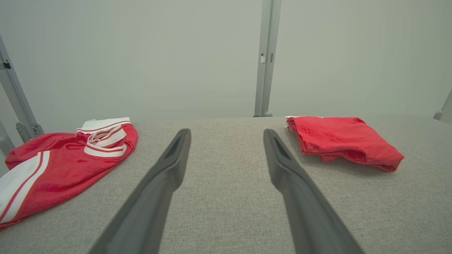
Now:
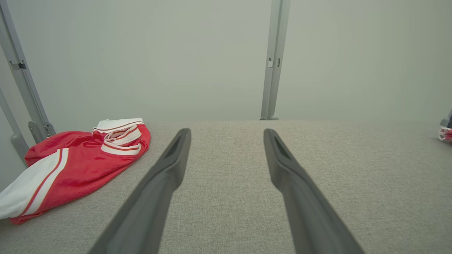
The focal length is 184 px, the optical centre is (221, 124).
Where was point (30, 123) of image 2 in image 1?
[17, 124]
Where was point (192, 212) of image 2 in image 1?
[177, 216]
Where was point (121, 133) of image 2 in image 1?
[105, 133]
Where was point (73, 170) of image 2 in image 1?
[54, 174]
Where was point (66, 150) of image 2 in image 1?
[47, 153]
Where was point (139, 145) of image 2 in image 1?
[123, 146]
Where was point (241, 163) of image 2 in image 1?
[230, 163]
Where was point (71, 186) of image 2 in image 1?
[50, 191]
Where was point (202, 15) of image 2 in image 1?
[192, 10]
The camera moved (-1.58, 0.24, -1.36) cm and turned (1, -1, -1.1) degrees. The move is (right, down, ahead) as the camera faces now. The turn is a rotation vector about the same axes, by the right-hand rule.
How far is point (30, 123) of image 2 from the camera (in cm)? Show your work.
In image 1: (17, 124)
Lens distortion: too large to triangulate
Depth ≈ 77.5 cm
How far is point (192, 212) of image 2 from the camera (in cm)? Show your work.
In image 1: (177, 216)
Lens distortion: small
Without the rotation = (177, 216) rotated by (-1, 1, 1.1) degrees = (178, 219)
Disparity in x = 178 - 192 = -14 px
Pixels from centre = 178 - 221 = -43 px
Depth = (focal length × move right - pixels from centre × move ahead) / disparity = (184 × (-1.58) - (-43) × (-1.36)) / (-14) = (-290.72 - 58.48) / (-14) = -349.2 / (-14) = 24.9 cm
